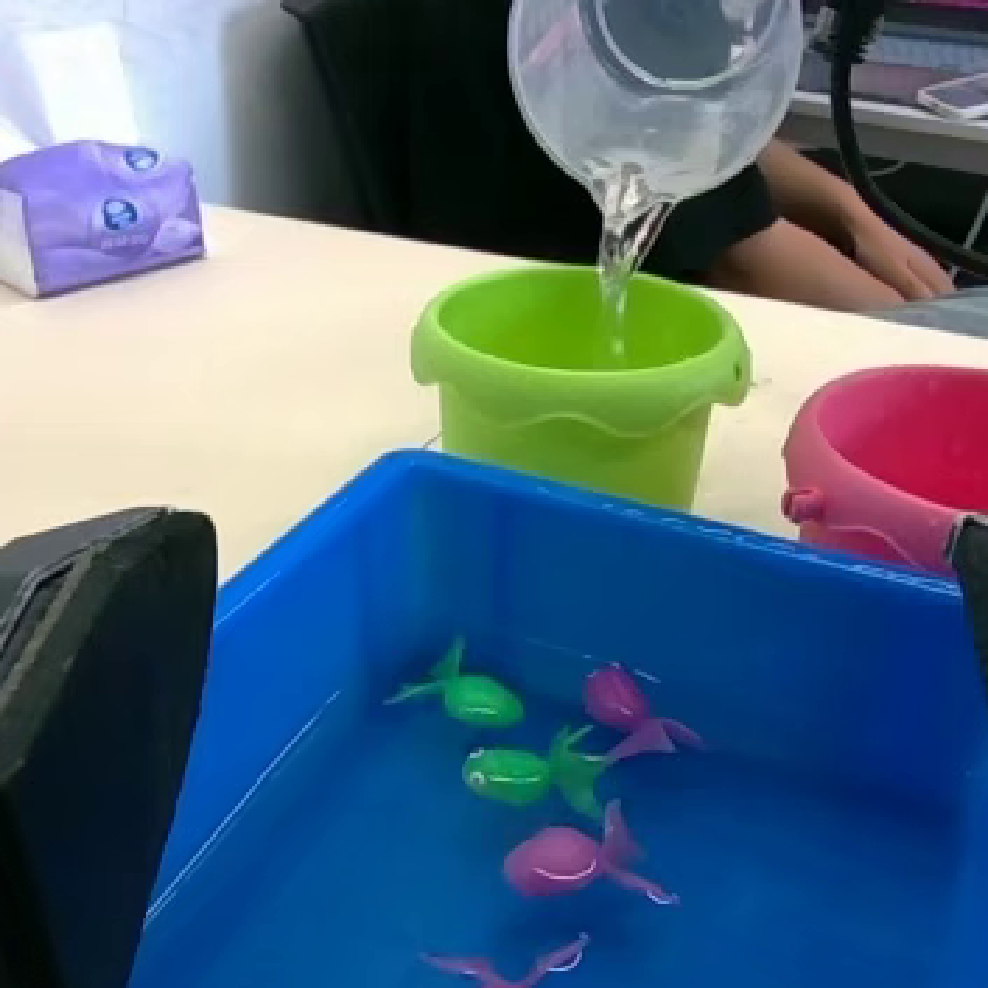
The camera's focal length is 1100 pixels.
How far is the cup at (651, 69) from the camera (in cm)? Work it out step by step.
Actual span ≈ 10.0 cm
Endpoints: (510, 69), (799, 69)
Apparent span = 799 − 510 = 289 px
Depth = focal length × actual span ÷ apparent span = 1100 × 10.0 ÷ 289 = 38.1 cm
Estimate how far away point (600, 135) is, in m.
0.390
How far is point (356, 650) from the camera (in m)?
0.307
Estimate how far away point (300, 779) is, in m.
0.286
